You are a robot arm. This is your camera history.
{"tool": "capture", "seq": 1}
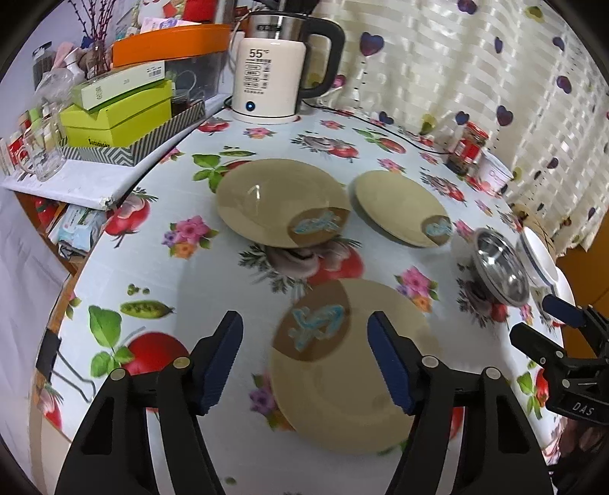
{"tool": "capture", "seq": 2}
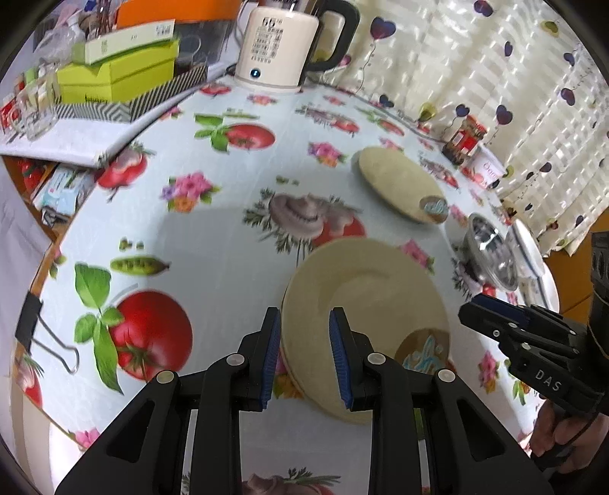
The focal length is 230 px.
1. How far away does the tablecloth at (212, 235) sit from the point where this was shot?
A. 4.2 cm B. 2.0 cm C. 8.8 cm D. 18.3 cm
D
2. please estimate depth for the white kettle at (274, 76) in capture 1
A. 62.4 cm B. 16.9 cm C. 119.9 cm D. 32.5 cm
D
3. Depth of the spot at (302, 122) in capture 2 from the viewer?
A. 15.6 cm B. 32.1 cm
B
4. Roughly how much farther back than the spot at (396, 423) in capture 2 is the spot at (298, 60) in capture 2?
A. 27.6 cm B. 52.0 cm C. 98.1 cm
A
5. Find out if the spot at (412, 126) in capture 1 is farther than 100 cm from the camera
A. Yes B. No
B
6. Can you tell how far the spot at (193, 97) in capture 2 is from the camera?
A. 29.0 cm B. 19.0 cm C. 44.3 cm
A
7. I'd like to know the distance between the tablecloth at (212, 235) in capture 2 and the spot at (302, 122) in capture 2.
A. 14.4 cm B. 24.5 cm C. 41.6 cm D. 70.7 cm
B
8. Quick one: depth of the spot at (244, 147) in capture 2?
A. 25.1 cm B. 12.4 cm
A
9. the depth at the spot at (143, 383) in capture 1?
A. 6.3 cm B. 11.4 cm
A
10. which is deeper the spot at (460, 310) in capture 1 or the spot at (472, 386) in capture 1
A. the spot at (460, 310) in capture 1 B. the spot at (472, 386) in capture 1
A
